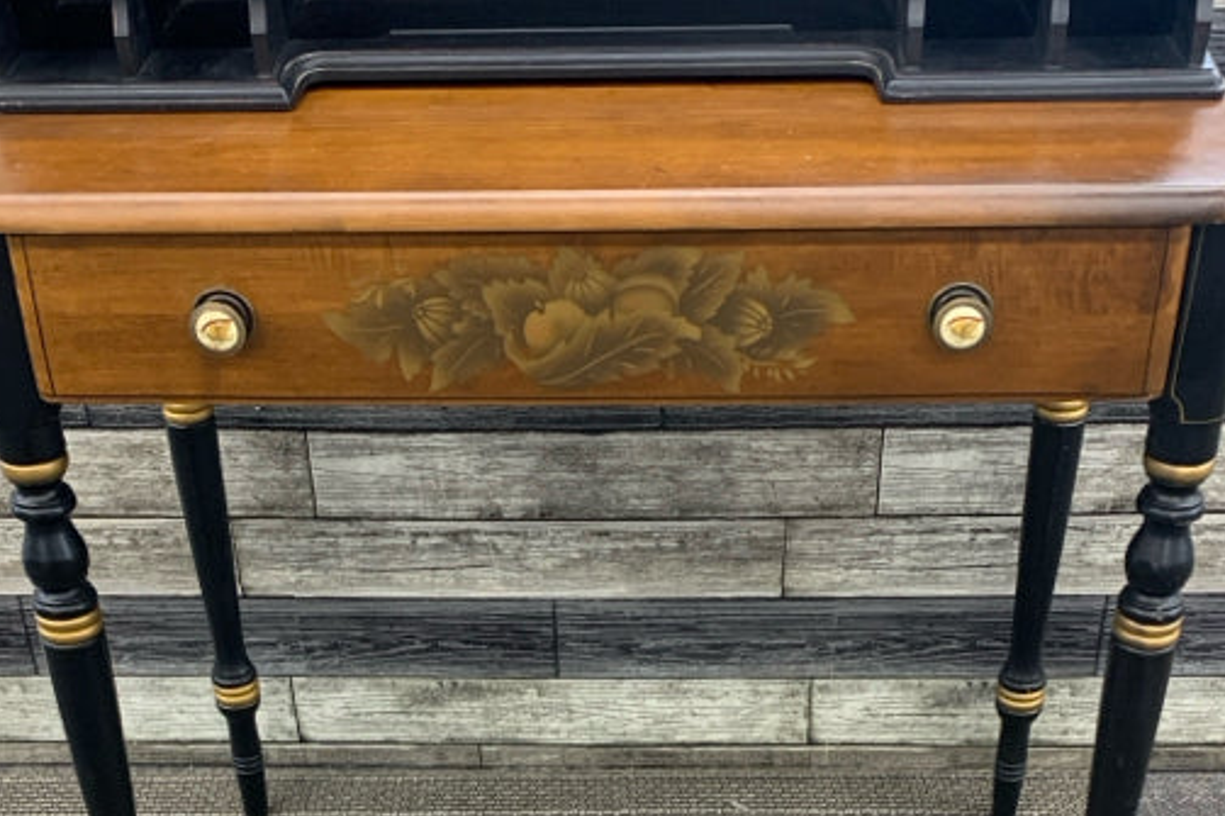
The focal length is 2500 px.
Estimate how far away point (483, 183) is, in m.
1.433
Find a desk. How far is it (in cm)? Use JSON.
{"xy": [610, 325], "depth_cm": 148.3}
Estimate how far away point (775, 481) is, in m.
2.030
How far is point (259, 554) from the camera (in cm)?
209.3
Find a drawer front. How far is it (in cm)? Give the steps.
Position in the image: (610, 317)
Edge pixels: (35, 317), (1165, 317)
Apparent span = 1165 - 35 = 1130 px
Real span ≈ 67.0 cm
Distance from the camera = focal length * real span / apparent span = 2500 * 67.0 / 1130 = 148.2 cm
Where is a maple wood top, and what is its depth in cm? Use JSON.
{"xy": [610, 159], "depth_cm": 145.2}
